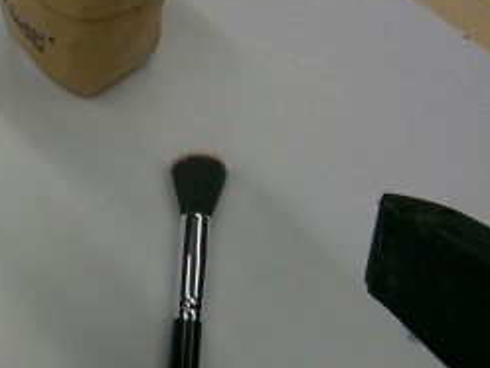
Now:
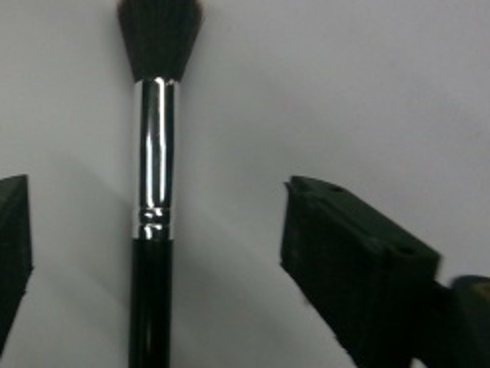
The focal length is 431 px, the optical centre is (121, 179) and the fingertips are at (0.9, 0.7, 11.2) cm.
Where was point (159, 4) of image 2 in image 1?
[201, 167]
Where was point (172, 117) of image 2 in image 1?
[206, 240]
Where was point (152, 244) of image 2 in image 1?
[187, 323]
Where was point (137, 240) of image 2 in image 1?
[177, 319]
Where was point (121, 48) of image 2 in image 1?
[173, 193]
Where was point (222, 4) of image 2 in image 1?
[241, 172]
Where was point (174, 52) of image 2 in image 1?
[210, 198]
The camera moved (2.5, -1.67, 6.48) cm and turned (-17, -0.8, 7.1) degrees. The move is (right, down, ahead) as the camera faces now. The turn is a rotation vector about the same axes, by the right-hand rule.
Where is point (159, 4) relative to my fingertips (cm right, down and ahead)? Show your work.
In image 1: (201, 167)
Lens distortion: small
Without the rotation = (201, 167) rotated by (17, 0.8, -7.1) degrees = (202, 23)
Disparity in x = 202 - 159 = 43 px
Pixels from centre = 202 - 121 = 81 px
Depth = (focal length · move right - pixels from centre · move ahead) / disparity = (431 · 2.5 - 81 · 6.48) / 43 = (1077.5 - 524.88) / 43 = 552.62 / 43 = 12.9 cm
Right of the camera = (x - centre x) · depth / focal length = (159 - 121) · 12.9 / 431 = 1.1 cm
Down from the camera = (y - centre y) · depth / focal length = (4 - 179) · 12.9 / 431 = -5.2 cm
Offset = (right, down, depth) - fingertips = (1.1, -5.2, 12.9) - (0.9, 0.7, 11.2) = (0.2, -5.9, 1.7) cm
Would the fingertips close on that exact spot? no
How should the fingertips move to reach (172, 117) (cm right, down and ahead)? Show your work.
In image 1: (206, 240)
Lens distortion: small
Without the rotation = (206, 240) rotated by (17, 0.8, -7.1) degrees = (212, 100)
Disparity in x = 212 - 172 = 40 px
Pixels from centre = 212 - 121 = 91 px
Depth = (focal length · move right - pixels from centre · move ahead) / disparity = (431 · 2.5 - 91 · 6.48) / 40 = (1077.5 - 589.68) / 40 = 487.82 / 40 = 12.2 cm
Right of the camera = (x - centre x) · depth / focal length = (172 - 121) · 12.2 / 431 = 1.4 cm
Down from the camera = (y - centre y) · depth / focal length = (117 - 179) · 12.2 / 431 = -1.8 cm
Offset = (right, down, depth) - fingertips = (1.4, -1.8, 12.2) - (0.9, 0.7, 11.2) = (0.5, -2.5, 1.0) cm
Would the fingertips close on that exact spot? no
